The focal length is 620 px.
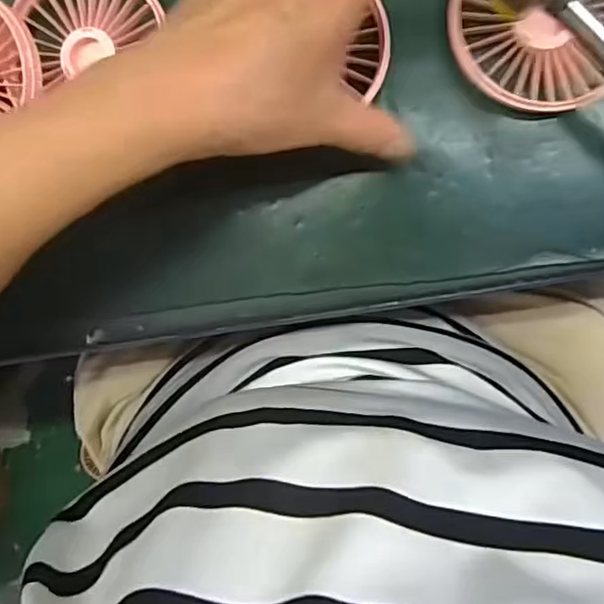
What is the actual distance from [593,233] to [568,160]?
38 millimetres

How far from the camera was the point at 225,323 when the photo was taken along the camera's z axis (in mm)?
320

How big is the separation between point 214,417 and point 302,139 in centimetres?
12.1

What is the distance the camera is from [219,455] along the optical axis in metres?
0.24

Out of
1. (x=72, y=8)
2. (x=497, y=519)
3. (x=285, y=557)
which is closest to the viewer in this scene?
(x=285, y=557)

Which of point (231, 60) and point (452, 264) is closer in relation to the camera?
point (231, 60)

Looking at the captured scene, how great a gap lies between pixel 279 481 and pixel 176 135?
128 millimetres

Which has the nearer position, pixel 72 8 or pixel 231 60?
pixel 231 60

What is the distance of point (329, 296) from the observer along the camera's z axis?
1.022 ft

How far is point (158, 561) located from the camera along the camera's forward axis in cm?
19.8

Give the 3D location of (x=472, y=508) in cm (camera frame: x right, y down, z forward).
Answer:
(6.0, 7.2, 23.1)

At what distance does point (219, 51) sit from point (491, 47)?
5.87 inches

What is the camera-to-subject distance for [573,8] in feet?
0.81

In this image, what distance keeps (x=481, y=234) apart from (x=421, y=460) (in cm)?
11.9

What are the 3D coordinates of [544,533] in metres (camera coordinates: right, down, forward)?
(0.085, 0.079, 0.229)

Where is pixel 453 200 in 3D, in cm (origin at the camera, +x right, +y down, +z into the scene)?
(7.5, -5.2, 30.5)

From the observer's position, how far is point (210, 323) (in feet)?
1.05

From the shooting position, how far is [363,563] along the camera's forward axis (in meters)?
0.21

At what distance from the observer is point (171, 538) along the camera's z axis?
0.20 meters

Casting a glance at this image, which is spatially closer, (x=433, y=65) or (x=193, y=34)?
(x=193, y=34)

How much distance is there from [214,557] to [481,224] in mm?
194

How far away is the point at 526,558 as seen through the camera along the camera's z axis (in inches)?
8.81

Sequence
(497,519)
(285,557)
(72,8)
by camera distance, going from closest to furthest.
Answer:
(285,557), (497,519), (72,8)
